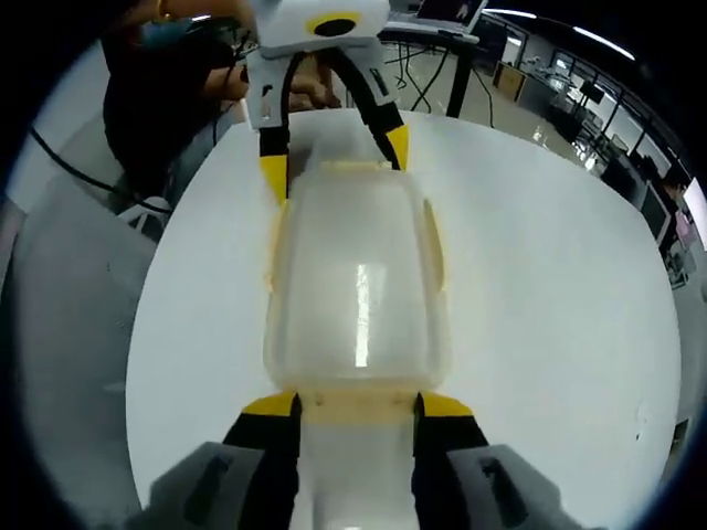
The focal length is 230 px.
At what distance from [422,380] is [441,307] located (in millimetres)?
49

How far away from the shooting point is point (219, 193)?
19.6cm

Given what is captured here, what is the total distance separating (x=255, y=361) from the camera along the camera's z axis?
0.432 feet

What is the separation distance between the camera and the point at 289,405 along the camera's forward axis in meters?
0.090

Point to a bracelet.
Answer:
(166,13)

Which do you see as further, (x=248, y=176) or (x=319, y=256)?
(x=248, y=176)

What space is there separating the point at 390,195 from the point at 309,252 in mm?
79

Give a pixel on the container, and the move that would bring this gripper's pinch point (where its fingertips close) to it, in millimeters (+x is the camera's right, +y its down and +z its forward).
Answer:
(354, 298), offset (-12, -46, 10)

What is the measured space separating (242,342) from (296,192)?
123 millimetres

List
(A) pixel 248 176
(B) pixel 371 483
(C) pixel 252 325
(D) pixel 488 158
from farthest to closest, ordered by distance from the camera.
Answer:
(D) pixel 488 158
(A) pixel 248 176
(C) pixel 252 325
(B) pixel 371 483

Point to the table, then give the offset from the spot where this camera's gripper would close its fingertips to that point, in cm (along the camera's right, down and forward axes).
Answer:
(552, 254), offset (18.4, -8.3, 4.0)

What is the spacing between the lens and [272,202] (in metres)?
0.187

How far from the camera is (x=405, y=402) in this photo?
0.365 ft

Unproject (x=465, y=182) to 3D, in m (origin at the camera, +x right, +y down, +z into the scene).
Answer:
(0.112, -0.102, 0.202)

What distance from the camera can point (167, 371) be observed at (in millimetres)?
123

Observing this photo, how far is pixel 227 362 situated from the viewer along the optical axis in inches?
5.13

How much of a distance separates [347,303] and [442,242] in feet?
0.290

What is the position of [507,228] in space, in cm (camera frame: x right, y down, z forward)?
(14.1, -5.1, 17.8)

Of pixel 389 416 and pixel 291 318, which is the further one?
pixel 291 318

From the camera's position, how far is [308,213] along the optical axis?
0.166 m

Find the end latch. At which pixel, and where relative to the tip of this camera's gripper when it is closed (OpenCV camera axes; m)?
(356, 411), offset (-0.011, 0.013, -0.018)
